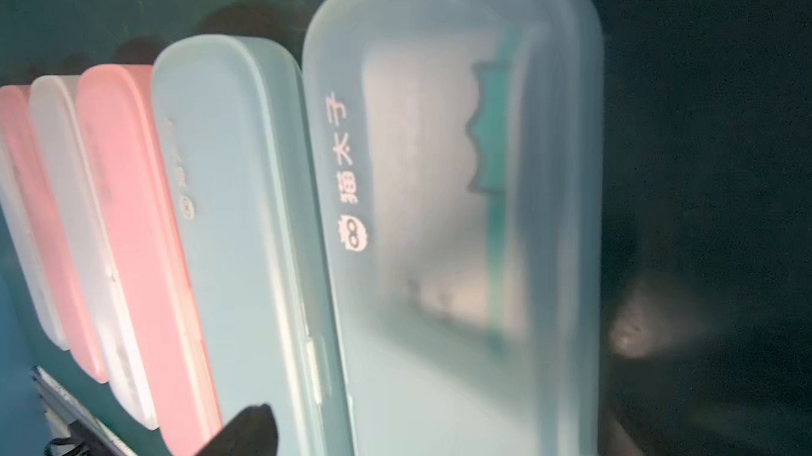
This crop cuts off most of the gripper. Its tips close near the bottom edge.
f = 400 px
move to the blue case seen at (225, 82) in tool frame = Left 7 centimeters / up 6 centimeters / forward 7 centimeters.
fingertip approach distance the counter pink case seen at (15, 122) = 21 centimeters.
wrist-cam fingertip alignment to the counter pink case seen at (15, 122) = Left 29 centimeters / up 1 centimeter.
